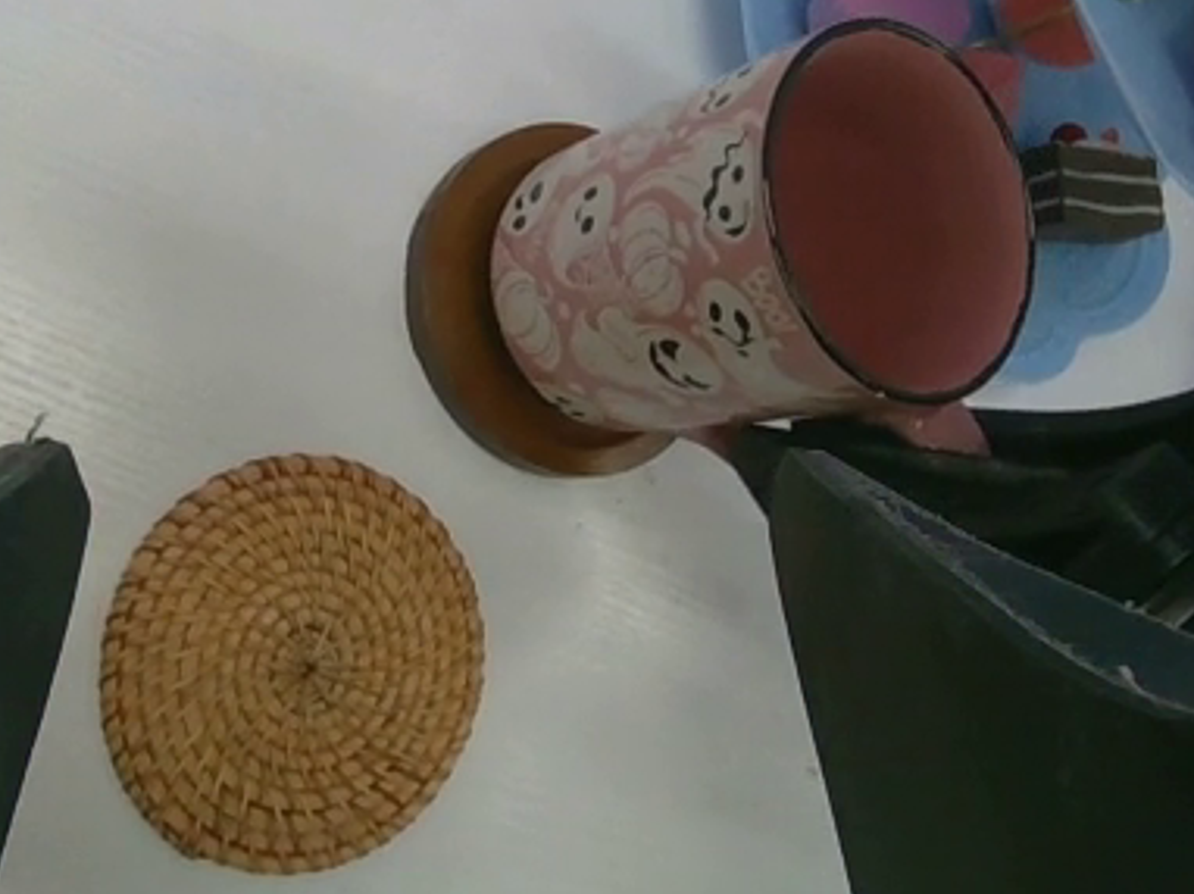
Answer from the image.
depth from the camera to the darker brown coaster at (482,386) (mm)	350
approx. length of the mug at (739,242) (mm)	135
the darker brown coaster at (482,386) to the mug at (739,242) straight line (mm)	112
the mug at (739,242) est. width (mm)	83
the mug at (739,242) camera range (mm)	256
